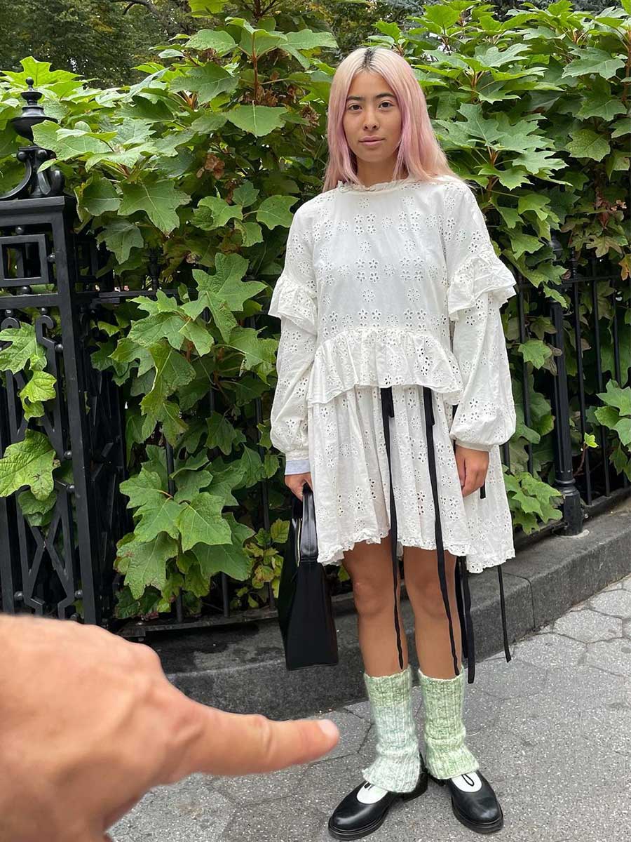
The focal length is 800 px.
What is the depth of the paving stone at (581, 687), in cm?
275.6
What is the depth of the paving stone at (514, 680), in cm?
286.9
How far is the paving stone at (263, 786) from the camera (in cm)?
235.5
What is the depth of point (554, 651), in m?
3.057
